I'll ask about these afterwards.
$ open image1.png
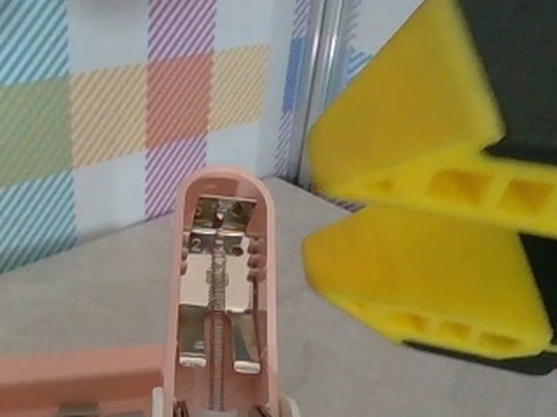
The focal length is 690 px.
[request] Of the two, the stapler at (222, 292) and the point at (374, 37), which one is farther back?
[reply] point at (374, 37)
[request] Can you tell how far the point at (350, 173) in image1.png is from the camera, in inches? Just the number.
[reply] 5.2
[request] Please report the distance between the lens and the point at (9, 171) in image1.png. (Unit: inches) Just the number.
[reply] 23.2
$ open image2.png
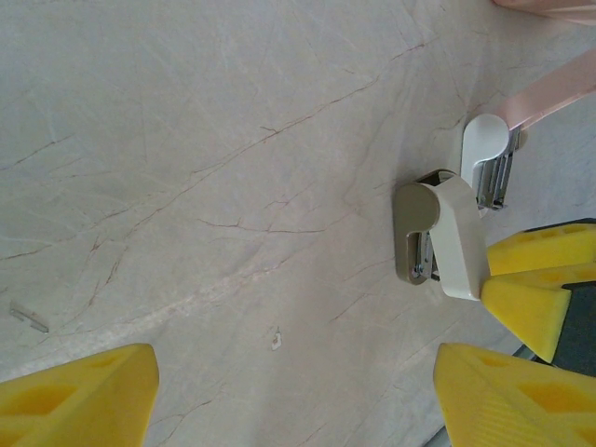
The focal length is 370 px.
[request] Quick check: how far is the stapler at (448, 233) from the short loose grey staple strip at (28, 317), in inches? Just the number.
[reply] 6.6
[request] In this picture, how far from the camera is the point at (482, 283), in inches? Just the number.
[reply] 7.2
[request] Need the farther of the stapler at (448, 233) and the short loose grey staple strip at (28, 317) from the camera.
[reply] stapler
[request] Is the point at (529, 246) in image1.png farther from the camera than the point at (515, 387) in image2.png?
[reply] Yes
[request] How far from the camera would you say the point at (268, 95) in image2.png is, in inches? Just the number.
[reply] 5.4
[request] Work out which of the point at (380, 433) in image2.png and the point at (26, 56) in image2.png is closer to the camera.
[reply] point at (26, 56) in image2.png
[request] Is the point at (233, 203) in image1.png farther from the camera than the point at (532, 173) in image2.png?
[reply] No
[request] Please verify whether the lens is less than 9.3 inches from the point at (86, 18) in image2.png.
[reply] Yes
